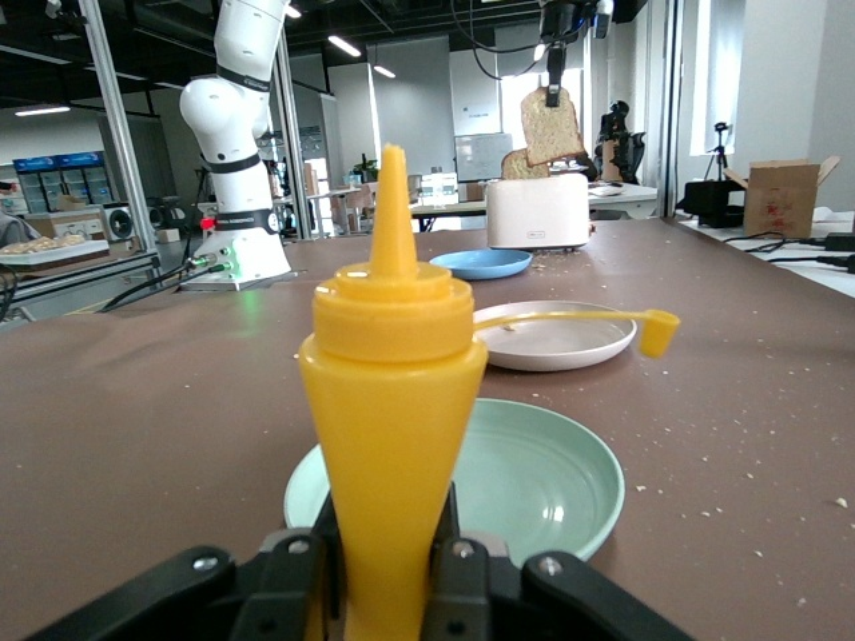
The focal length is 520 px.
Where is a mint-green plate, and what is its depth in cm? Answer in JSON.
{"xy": [539, 481], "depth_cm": 32.8}
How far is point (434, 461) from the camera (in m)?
0.112
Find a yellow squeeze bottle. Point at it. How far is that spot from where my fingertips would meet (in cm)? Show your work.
Where the fingertips would meet: pixel (397, 511), depth ≈ 16.4 cm
Yellow squeeze bottle: pixel (393, 361), depth ≈ 10.1 cm
Ahead = object depth − fingertip depth = 10.1 − 16.4 = -6.3 cm
Right of the fingertips ≈ 0.3 cm
Down from the fingertips ≈ -5.2 cm
Total distance = √(ahead² + right² + down²) = √((-6.3)² + 0.3² + (-5.2)²) = 8.2 cm
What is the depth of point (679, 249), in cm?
107.9
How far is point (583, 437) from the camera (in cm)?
34.0
